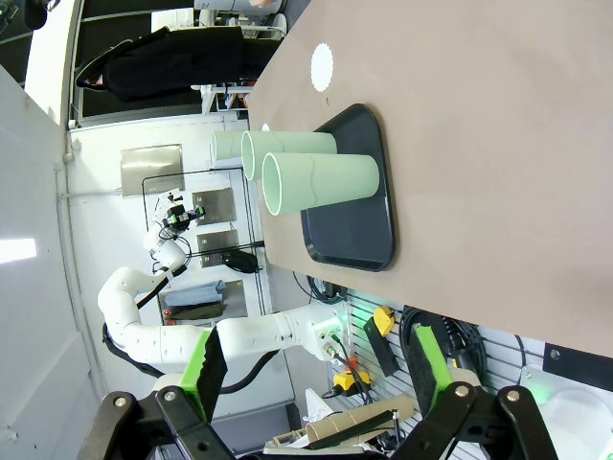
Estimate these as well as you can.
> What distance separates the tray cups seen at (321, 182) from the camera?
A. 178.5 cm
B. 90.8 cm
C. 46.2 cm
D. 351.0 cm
C
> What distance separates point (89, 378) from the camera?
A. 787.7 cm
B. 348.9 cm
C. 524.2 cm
B
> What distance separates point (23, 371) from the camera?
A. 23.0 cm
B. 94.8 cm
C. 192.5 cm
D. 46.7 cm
C
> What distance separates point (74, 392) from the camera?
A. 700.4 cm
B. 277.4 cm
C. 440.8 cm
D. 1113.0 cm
B
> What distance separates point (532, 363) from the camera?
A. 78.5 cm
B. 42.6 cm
B
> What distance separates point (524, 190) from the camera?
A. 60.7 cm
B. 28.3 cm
B
